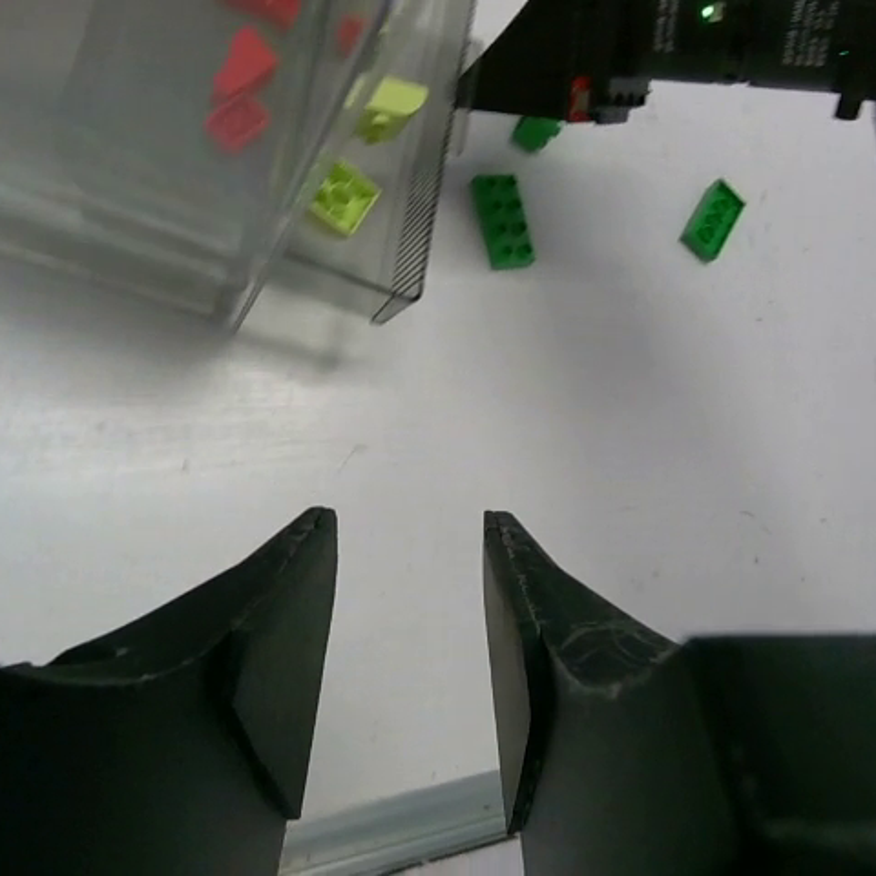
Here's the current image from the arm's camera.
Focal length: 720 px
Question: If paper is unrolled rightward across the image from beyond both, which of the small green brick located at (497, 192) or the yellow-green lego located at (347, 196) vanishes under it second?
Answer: the small green brick

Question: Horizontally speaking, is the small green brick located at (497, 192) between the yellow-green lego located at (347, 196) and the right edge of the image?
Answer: yes

